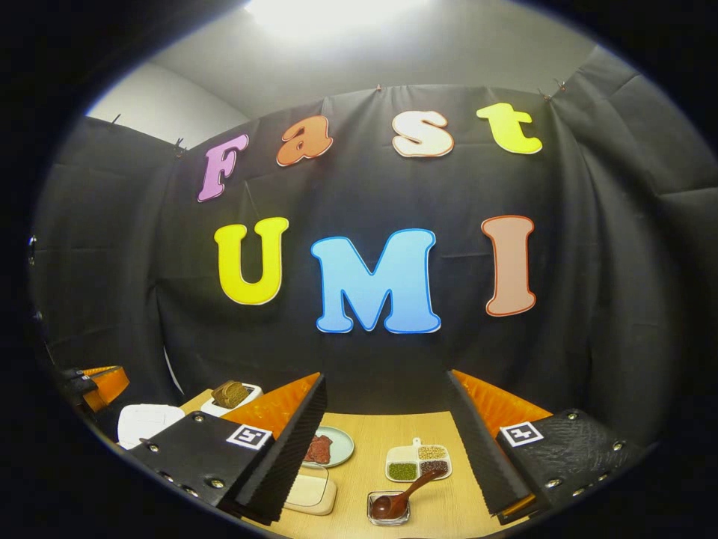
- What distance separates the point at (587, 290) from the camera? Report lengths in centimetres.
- It's about 44.1 cm away.
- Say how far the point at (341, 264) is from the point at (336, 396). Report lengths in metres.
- I'd say 0.450 m.
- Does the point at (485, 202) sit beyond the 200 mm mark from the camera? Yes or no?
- Yes.
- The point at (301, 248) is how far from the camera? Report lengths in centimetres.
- Its depth is about 66.8 cm.
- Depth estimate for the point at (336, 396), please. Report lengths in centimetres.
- Approximately 63.2 cm.
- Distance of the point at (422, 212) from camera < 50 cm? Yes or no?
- No.
